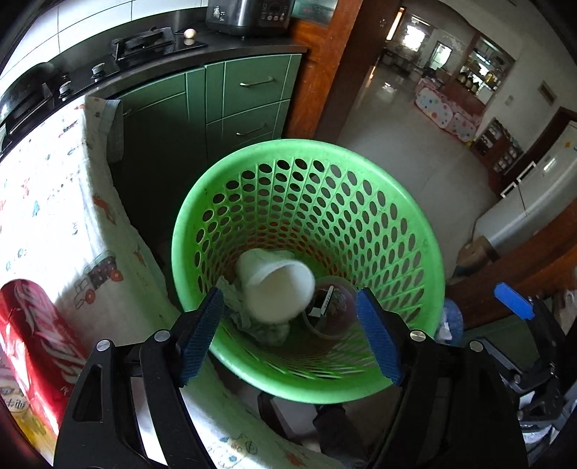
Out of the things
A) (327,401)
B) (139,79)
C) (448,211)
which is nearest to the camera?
(327,401)

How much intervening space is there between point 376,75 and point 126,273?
4.642 meters

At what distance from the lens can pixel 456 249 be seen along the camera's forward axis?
134.4 cm

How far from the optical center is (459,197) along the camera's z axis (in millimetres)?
1724

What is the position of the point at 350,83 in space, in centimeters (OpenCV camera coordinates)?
(26.0, -64.5, 78.1)

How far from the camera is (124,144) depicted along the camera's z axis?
435 millimetres

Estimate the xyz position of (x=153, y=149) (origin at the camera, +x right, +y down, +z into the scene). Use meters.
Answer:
(-0.403, -0.244, 0.531)

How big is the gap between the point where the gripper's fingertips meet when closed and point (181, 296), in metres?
0.078

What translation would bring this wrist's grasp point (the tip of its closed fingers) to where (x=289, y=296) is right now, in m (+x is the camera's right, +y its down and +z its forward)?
(-0.001, 0.036, 0.110)

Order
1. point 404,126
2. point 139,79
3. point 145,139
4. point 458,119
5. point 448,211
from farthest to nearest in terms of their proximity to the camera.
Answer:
point 458,119 → point 404,126 → point 448,211 → point 145,139 → point 139,79

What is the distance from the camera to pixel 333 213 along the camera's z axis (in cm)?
33.4

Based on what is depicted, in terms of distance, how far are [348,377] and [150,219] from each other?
85.0cm

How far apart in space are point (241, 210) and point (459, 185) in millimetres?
2487

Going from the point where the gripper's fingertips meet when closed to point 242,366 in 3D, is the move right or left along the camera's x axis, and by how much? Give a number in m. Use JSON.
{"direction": "left", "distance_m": 0.032}

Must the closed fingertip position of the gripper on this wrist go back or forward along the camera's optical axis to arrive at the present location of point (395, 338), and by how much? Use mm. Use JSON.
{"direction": "back", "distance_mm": 58}

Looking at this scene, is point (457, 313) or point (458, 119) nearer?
point (457, 313)

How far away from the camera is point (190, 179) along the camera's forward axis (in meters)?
0.757

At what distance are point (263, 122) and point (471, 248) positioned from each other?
1520mm

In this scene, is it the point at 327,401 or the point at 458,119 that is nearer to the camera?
the point at 327,401

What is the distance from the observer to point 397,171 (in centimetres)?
159.3

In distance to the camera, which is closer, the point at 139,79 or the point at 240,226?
the point at 240,226

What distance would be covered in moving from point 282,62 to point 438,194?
1682 millimetres

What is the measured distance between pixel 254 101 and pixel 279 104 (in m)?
0.140

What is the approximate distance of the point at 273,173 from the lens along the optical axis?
0.268 meters

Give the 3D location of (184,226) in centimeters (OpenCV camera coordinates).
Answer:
(-8.7, -0.6, 16.9)

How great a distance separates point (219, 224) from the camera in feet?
0.799

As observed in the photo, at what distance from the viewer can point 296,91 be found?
80.9cm
